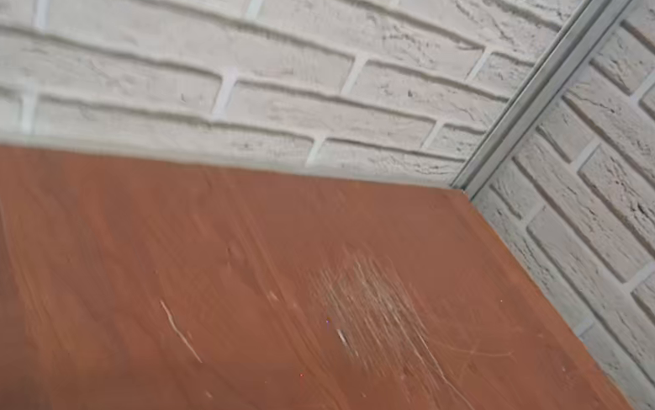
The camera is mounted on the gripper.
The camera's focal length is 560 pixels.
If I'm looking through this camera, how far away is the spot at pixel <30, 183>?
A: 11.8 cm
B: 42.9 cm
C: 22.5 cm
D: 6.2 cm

B: 42.9 cm

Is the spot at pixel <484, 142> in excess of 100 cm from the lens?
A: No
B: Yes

A: No

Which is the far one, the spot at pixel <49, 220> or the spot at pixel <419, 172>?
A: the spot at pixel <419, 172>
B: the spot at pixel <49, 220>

A: the spot at pixel <419, 172>

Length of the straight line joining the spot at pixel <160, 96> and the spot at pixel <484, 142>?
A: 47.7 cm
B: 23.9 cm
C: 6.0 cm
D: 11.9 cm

A: 47.7 cm

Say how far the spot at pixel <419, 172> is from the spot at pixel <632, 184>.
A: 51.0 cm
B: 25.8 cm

B: 25.8 cm

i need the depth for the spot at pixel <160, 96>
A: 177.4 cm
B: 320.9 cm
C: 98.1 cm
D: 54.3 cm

D: 54.3 cm

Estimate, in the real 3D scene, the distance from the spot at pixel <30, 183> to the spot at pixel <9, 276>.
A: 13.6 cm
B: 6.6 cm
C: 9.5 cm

C: 9.5 cm

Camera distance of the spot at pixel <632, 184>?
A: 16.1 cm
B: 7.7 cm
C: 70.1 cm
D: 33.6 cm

C: 70.1 cm

